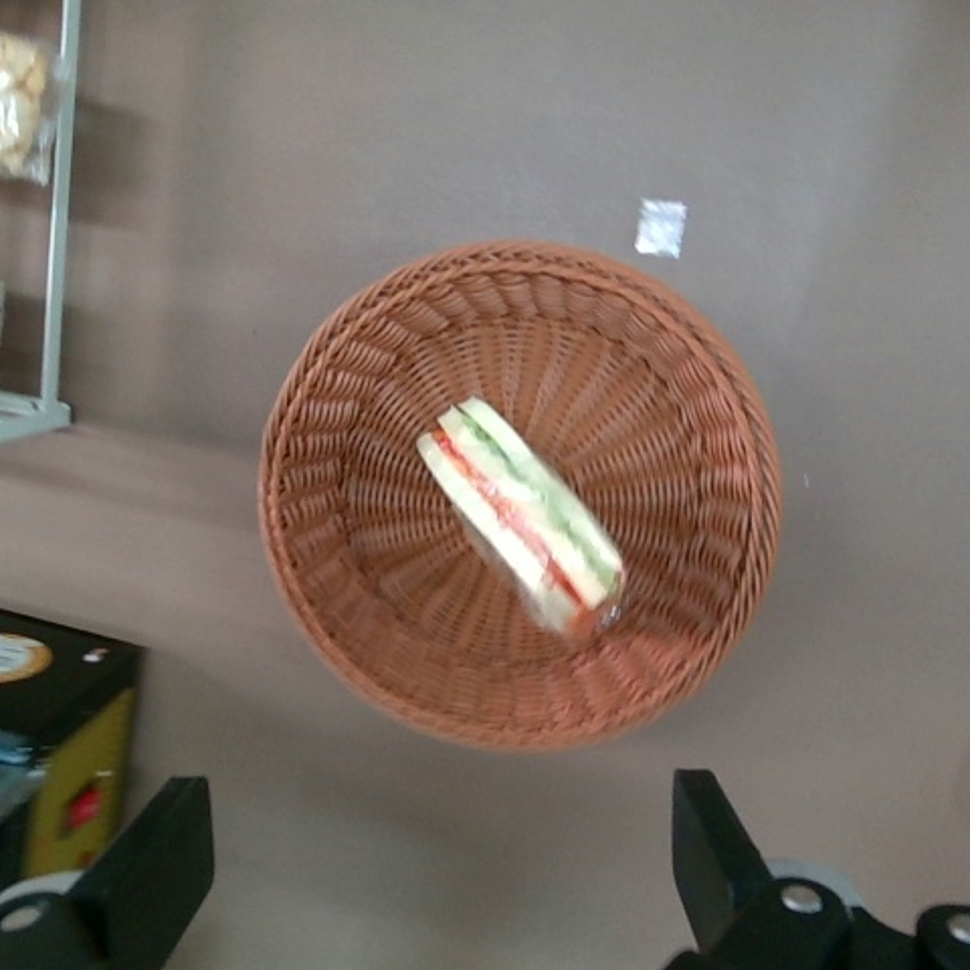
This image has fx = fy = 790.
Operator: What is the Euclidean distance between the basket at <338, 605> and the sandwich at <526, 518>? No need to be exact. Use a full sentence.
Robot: In the real scene, the basket at <338, 605> and the sandwich at <526, 518> are separated by 15 cm, point to point.
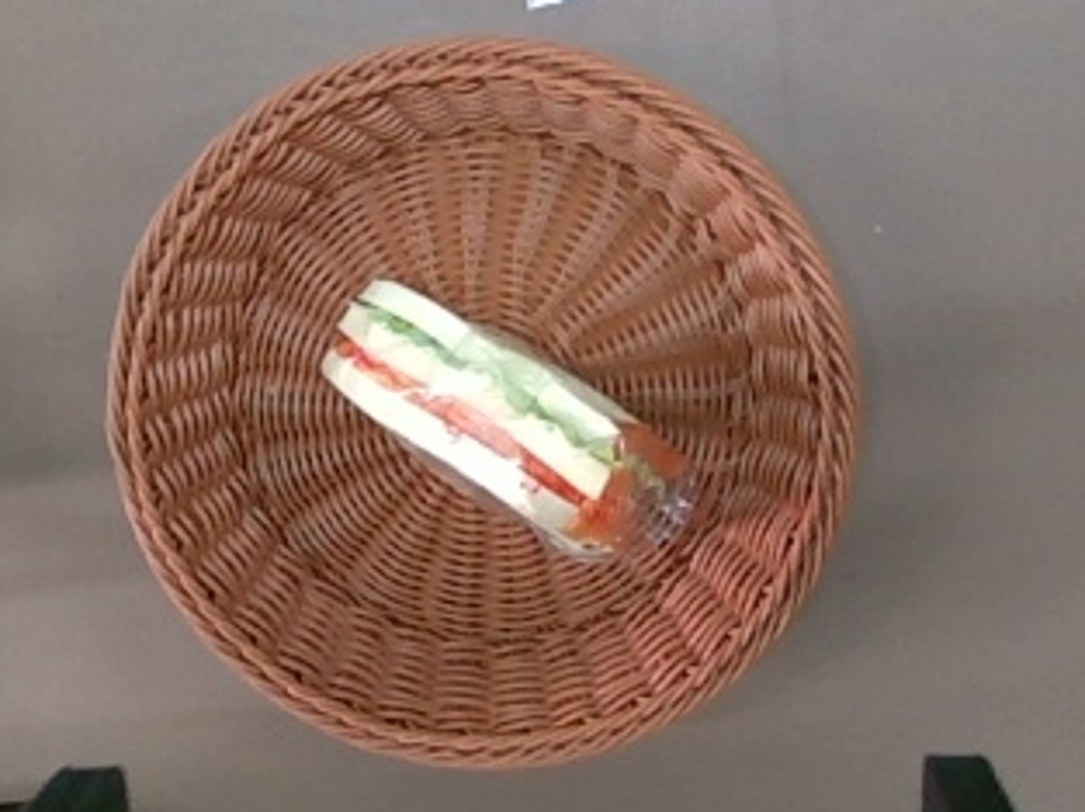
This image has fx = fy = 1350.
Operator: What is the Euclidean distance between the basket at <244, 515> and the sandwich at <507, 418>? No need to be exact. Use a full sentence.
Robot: In the real scene, the basket at <244, 515> and the sandwich at <507, 418> are separated by 16 cm, point to point.
